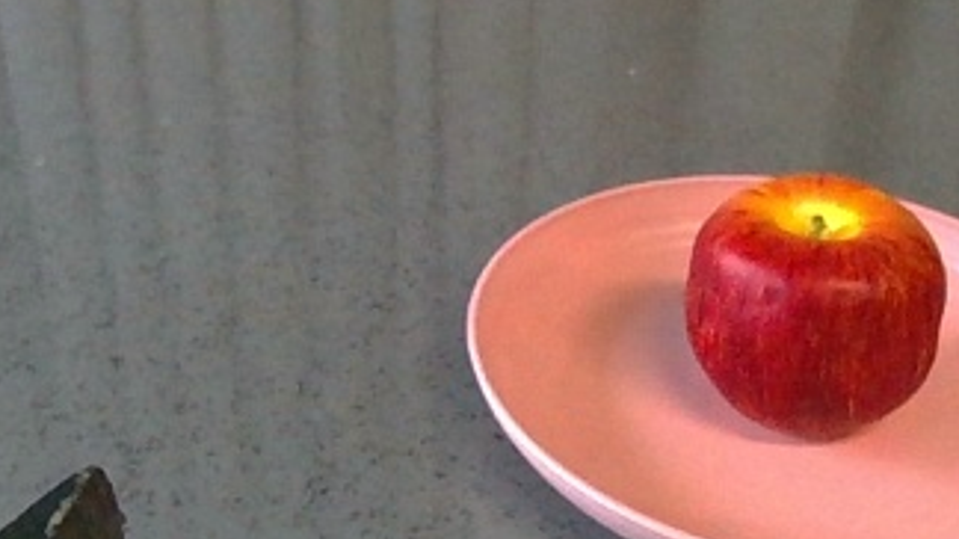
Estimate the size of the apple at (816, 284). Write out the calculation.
Physical span: about 7.3 cm
Edges: (789, 433), (837, 177)
Span in the image = sqrt((837 - 789)^2 + (433 - 177)^2) = 260 px
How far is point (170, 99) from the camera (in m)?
0.56
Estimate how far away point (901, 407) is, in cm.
34.8
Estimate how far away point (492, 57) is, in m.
0.61
